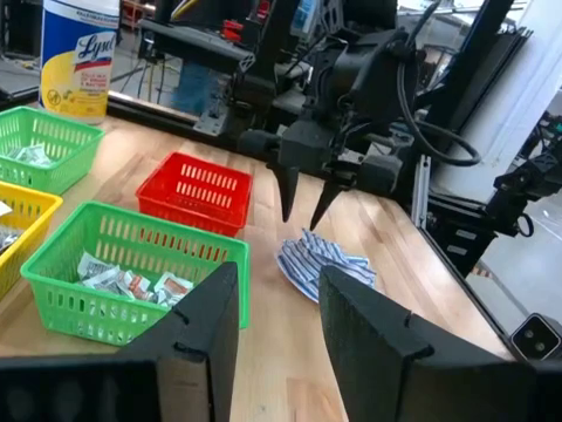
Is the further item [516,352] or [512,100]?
[512,100]

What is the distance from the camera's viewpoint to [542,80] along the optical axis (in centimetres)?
280.4

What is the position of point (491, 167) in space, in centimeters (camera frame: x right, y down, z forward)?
(164.0, -34.4, 311.2)

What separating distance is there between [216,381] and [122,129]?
0.697 metres

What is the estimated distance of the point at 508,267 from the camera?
226.2cm

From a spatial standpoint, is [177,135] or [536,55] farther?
[536,55]

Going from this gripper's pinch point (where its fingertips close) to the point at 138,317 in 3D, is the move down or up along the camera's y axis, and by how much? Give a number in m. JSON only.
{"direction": "down", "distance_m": 0.055}

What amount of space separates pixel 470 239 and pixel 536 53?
2.730m

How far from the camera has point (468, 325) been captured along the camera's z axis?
1.574 feet

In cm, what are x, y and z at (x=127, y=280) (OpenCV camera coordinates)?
(-13.7, 6.2, 32.5)

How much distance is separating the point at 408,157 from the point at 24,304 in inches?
28.28

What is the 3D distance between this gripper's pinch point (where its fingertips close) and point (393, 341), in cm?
4.7

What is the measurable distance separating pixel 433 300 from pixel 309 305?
0.194 metres

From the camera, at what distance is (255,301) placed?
389 mm

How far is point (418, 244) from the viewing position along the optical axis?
2.142 ft

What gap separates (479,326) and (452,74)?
0.471m

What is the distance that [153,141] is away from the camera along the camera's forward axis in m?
0.674

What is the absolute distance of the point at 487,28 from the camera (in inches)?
27.21

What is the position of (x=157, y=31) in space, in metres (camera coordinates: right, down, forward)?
(-0.335, -0.486, 0.999)

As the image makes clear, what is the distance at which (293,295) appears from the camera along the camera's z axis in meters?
0.421

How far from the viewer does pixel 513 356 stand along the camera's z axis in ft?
1.448

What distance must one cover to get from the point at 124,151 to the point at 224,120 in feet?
0.744

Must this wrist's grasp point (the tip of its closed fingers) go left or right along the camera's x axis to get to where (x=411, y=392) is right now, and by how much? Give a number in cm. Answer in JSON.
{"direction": "right", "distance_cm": 2.0}

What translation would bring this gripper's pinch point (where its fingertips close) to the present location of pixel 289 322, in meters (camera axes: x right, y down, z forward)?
(0.007, 0.092, 0.270)

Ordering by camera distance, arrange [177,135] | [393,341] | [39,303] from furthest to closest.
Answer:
1. [177,135]
2. [39,303]
3. [393,341]

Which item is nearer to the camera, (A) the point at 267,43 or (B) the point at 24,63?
(A) the point at 267,43

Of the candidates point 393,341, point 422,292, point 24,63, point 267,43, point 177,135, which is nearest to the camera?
point 393,341
